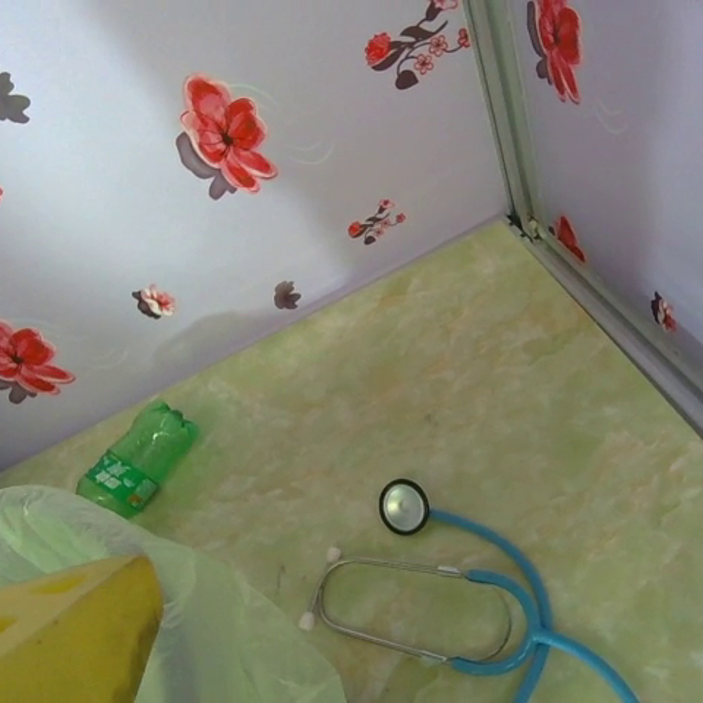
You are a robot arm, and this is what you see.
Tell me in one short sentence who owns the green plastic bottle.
I can't tell from the photo who owns the bottle.
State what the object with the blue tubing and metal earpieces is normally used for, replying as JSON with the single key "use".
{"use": "listening to sounds inside the body, such as the heartbeat and breathing"}
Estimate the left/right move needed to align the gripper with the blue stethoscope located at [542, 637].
right: 0.073 metres
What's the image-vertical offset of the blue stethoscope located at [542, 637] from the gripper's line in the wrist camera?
down: 0.259 metres
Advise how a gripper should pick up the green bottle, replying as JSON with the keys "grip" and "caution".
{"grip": "close gently around the sides of the bottle's body", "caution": "avoid squeezing hard, because thin plastic can crumple"}
